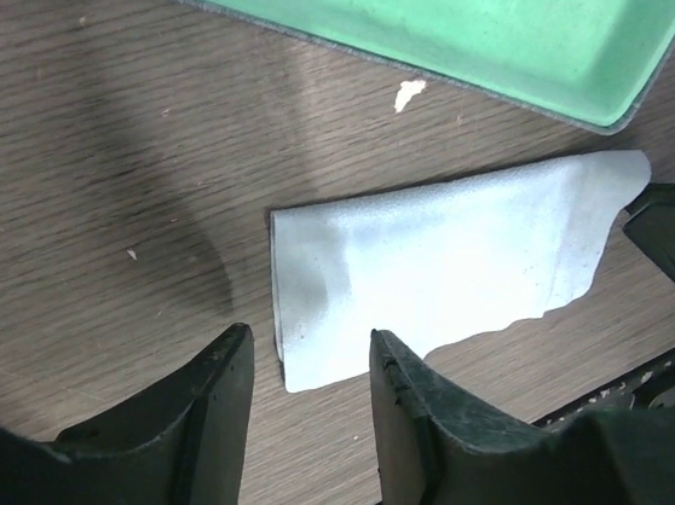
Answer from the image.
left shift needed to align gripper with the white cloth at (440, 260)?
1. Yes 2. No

2

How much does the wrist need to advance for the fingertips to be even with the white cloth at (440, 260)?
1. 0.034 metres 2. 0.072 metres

1

